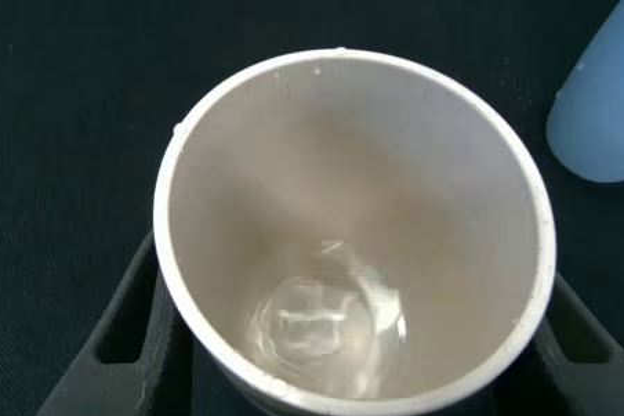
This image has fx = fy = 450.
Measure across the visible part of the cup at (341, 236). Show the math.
Physical size ≈ 7.1 cm
Endpoints: (160, 262), (548, 207)
Size in pixels = √((548 - 160)² + (262 - 207)²) = 392 px
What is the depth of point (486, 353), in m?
0.079
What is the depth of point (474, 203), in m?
0.103
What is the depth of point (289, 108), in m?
0.106
